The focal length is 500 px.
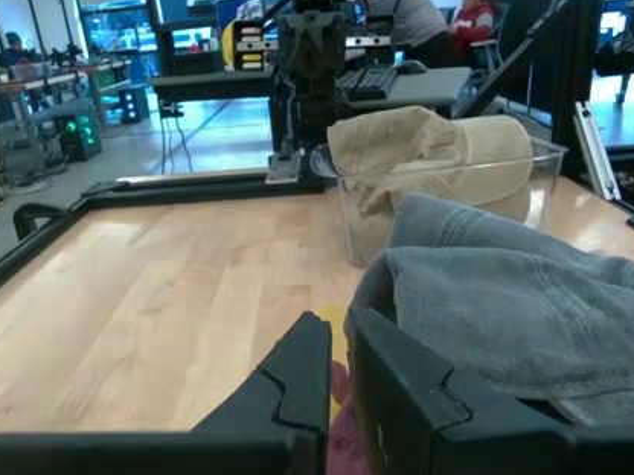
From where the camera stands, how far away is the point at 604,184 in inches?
26.50

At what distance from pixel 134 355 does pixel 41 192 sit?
4.224m

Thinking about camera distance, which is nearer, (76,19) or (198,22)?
(198,22)

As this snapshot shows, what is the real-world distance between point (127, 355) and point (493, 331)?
1.117 feet

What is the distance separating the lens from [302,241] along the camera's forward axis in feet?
1.978

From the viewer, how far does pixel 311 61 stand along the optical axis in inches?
20.81

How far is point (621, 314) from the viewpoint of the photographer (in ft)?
0.549

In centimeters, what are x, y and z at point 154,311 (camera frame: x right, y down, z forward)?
(-15.8, 7.2, 47.0)

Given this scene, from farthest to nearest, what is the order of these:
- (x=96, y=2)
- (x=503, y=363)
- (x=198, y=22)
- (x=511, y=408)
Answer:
(x=96, y=2), (x=198, y=22), (x=503, y=363), (x=511, y=408)

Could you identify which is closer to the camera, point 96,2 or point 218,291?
point 218,291

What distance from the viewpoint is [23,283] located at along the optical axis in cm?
54.5

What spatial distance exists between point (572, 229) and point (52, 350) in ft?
1.842

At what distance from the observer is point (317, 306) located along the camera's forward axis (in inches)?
18.14

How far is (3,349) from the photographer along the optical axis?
0.423 meters

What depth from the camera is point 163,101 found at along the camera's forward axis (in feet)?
4.392

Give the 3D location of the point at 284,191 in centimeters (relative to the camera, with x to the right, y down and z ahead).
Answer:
(-5.3, -7.3, 77.1)

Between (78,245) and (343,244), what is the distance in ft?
1.159

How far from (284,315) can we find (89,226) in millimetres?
411

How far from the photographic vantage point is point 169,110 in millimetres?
1370

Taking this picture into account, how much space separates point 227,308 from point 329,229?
209 mm

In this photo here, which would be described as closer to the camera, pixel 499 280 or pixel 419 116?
pixel 499 280

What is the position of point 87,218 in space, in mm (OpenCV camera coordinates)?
(-354, -29, 739)

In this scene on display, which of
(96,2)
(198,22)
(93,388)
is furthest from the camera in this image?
(96,2)
